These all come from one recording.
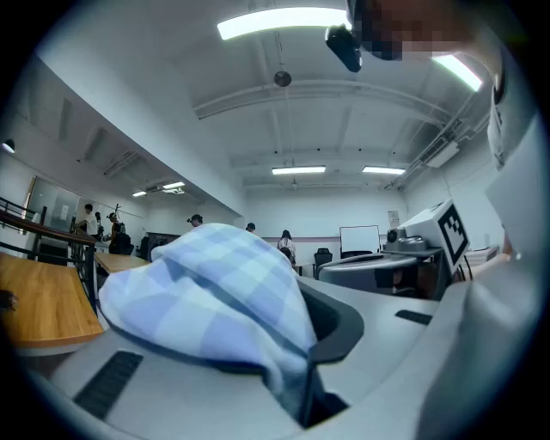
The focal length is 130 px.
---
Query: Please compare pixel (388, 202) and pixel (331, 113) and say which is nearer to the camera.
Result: Should be pixel (331, 113).
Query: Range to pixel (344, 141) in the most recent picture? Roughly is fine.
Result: Estimated at 2.3 m.
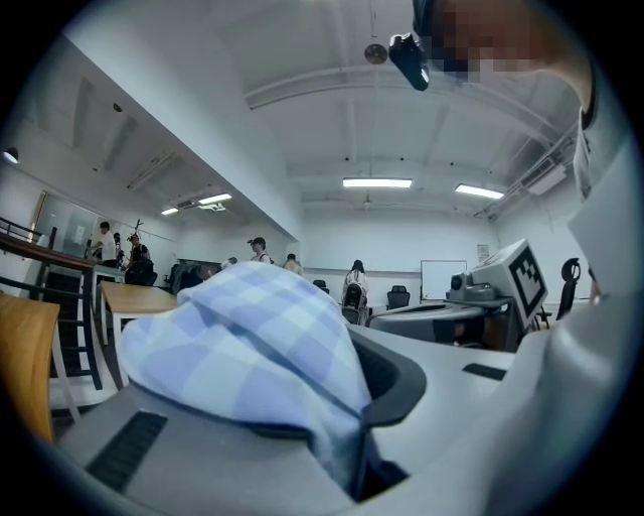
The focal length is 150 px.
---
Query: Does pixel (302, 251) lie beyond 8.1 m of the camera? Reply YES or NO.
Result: NO
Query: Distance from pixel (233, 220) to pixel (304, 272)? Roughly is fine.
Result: approx 2.8 m
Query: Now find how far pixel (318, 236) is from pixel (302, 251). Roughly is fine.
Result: Around 0.5 m.
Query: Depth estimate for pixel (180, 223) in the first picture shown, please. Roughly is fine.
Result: Pixel (180, 223) in the first picture shown sits about 4.3 m away.
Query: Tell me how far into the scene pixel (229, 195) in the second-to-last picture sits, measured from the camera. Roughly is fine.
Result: Its depth is about 3.0 m.
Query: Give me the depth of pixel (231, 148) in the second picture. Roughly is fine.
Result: It's roughly 1.4 m from the lens.
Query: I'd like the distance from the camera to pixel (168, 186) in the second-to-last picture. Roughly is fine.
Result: Roughly 3.2 m from the viewpoint.
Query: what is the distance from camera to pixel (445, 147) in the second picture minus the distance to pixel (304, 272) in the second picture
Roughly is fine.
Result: -1.8 m, approximately.
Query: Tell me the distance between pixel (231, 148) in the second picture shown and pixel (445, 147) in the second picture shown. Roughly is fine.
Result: Looks like 3.2 m.
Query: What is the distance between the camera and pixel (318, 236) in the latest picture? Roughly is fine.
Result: Approximately 3.7 m.
